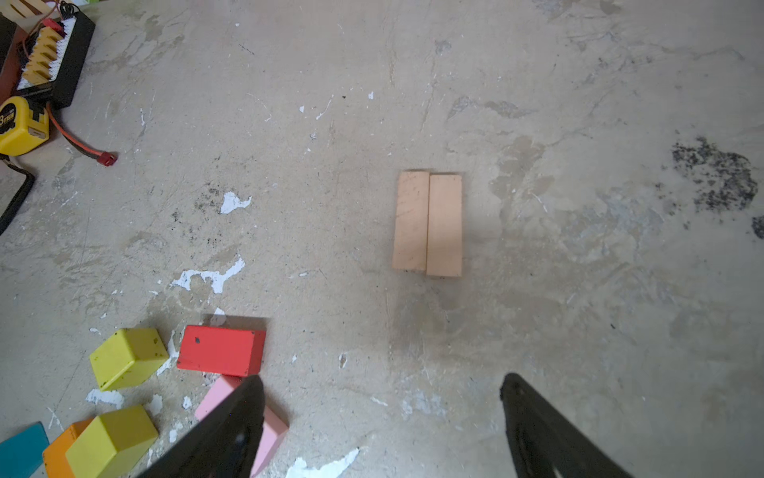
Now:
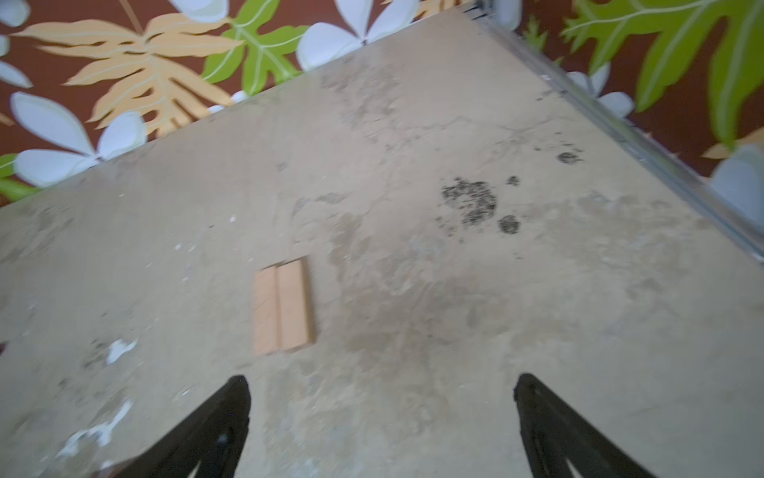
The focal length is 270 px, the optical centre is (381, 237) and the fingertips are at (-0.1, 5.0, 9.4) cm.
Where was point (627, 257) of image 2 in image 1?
out of view
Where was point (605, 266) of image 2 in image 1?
out of view
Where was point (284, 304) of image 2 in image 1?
[435, 223]
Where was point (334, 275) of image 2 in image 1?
[495, 208]
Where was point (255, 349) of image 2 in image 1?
[393, 261]
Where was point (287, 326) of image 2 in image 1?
[436, 249]
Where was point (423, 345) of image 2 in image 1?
[600, 334]
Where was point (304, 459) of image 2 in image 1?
[431, 394]
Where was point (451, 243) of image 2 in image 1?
[670, 224]
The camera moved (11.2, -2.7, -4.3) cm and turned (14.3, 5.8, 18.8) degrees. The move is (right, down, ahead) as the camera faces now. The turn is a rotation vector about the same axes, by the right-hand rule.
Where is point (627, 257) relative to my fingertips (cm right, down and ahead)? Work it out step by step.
Same point in image 1: out of view, so can't triangulate
Depth ≈ 22.0 cm
Right of the camera ≈ 20.2 cm
Down from the camera ≈ 1.5 cm
Offset = (right, down, depth) − fingertips = (20.2, 1.5, 22.0) − (-0.1, 5.0, 9.4) = (20.3, -3.5, 12.6) cm
Is that point where the fingertips would close? no
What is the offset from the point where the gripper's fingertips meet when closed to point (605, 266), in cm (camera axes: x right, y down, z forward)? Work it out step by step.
Same point in image 1: out of view, so can't triangulate
Depth ≈ 22.0 cm
Right of the camera = (x − centre x) × depth ÷ focal length = (605 − 381) × 22.0 ÷ 270 = 18.3 cm
Down from the camera = (y − centre y) × depth ÷ focal length = (266 − 237) × 22.0 ÷ 270 = 2.4 cm
Offset = (right, down, depth) − fingertips = (18.3, 2.4, 22.0) − (-0.1, 5.0, 9.4) = (18.4, -2.6, 12.6) cm
Is that point where the fingertips would close? no
